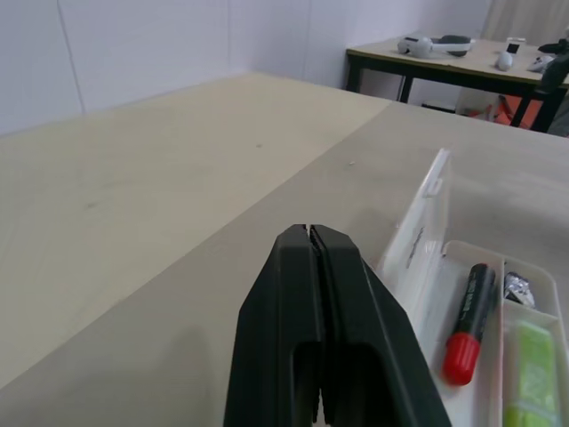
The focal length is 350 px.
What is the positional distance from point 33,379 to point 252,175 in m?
0.28

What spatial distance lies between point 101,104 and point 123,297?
0.47 metres

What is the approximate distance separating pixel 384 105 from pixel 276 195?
19.49 inches

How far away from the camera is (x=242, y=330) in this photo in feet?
0.21

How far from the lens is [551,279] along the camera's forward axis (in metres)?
0.28

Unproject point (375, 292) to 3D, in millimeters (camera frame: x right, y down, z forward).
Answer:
(18, 15, 68)

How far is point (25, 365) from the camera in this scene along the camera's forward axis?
0.19 m

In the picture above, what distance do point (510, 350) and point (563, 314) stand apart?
69mm

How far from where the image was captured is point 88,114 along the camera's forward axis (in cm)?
56.4

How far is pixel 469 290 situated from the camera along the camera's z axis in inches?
10.20

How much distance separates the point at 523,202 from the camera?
0.41 meters

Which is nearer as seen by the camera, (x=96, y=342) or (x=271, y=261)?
(x=271, y=261)

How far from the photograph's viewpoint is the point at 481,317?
0.769 feet

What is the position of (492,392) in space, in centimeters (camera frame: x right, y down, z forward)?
(11.8, 9.9, 19.4)

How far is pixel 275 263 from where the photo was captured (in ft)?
0.24

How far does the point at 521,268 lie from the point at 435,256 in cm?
7.7

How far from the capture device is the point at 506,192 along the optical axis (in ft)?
1.41

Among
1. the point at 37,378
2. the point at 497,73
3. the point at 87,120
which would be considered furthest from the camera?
the point at 497,73

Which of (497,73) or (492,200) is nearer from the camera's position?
(492,200)

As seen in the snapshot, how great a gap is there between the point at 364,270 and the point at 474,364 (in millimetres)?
185

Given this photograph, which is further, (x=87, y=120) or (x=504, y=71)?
(x=504, y=71)

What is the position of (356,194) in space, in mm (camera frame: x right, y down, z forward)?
(81, -24, 390)

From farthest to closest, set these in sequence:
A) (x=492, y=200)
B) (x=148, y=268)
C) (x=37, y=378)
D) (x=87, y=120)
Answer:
(x=87, y=120)
(x=492, y=200)
(x=148, y=268)
(x=37, y=378)
